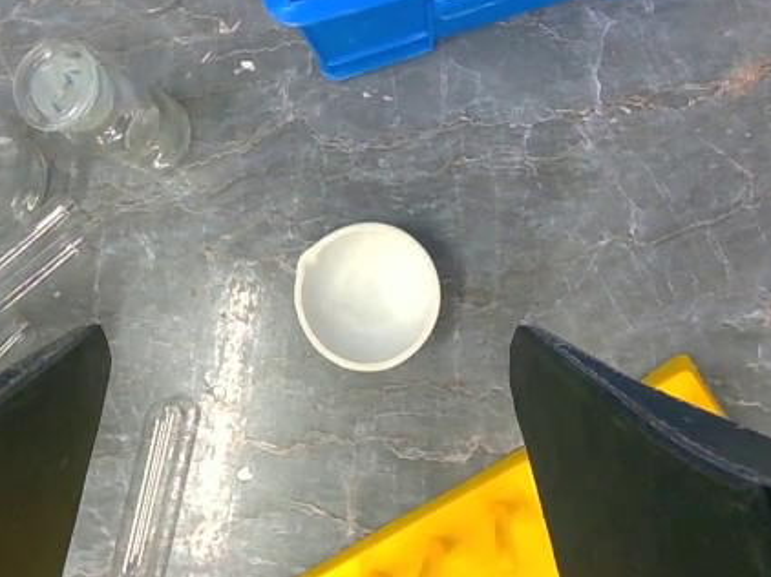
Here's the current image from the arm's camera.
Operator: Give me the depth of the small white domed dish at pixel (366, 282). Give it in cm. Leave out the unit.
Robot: 32.7
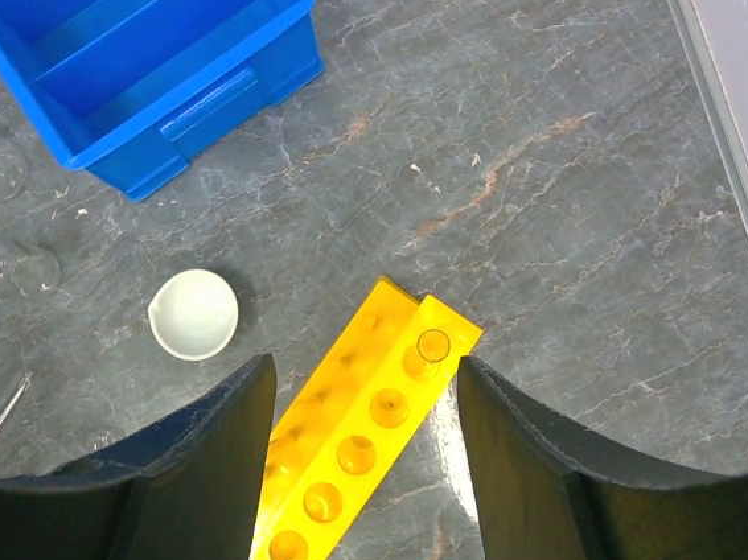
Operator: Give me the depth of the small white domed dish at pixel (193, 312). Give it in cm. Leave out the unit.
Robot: 38.1
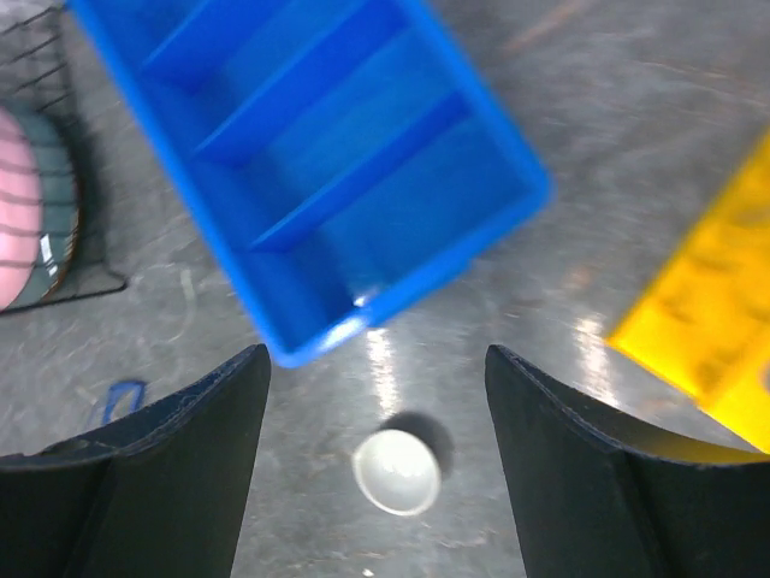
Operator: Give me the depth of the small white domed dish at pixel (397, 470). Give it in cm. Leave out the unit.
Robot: 36.1
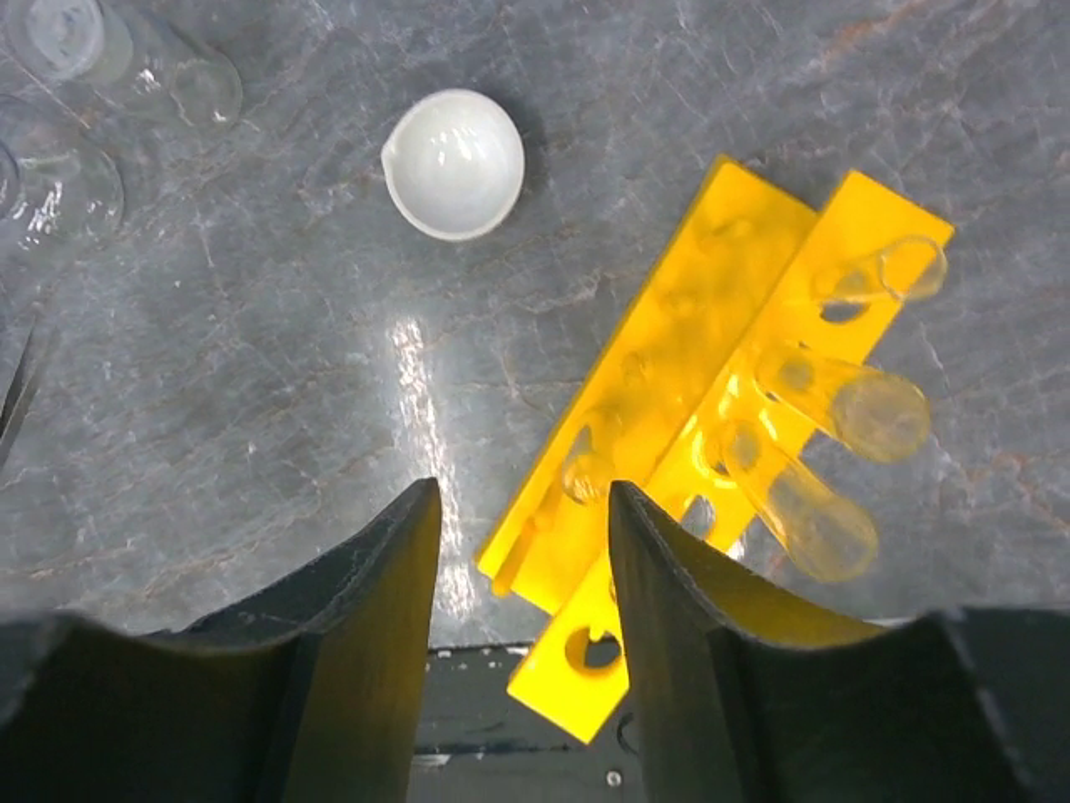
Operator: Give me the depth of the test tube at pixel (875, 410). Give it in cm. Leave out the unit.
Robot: 12.9
